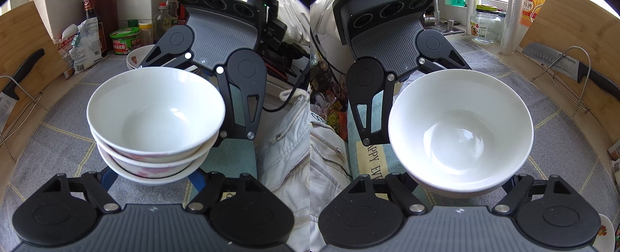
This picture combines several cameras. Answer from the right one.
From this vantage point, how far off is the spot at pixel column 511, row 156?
The depth is 0.099 m.
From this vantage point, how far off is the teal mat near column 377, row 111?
The depth is 0.247 m.
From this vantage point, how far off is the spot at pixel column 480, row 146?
The depth is 0.131 m.
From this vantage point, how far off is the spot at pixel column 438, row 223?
The depth is 0.046 m.
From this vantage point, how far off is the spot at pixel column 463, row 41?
The depth is 0.443 m.
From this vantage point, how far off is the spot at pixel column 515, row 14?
The depth is 0.281 m.
